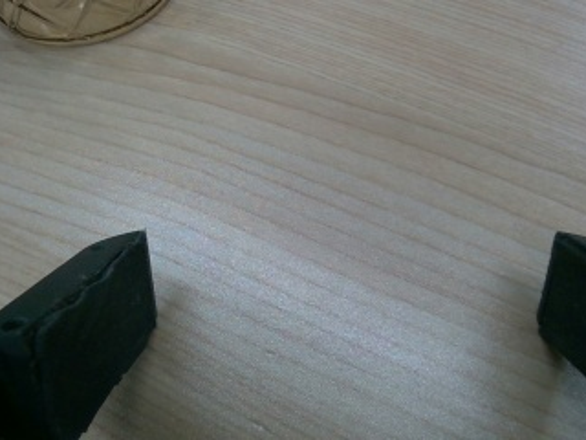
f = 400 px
Operator: What distance separates the spot at 328,373 from the camera? No need to be exact. Write numbers in words.
Robot: eighty-seven millimetres
Operator: Checking: how far is the spot at 66,184 from my camera right now? No need to be exact. Write numbers in words.
Robot: one hundred twelve millimetres
Operator: Estimate how far from the lens the spot at 147,173 is. No need to be exact. Write numbers in words.
Robot: one hundred thirteen millimetres
Operator: Find the depth of the spot at 121,37. No need to be exact. Write numbers in words.
Robot: one hundred thirty-nine millimetres
Operator: What's the camera depth reading for the spot at 337,215? No need to be exact. Write numbers in words.
Robot: one hundred five millimetres
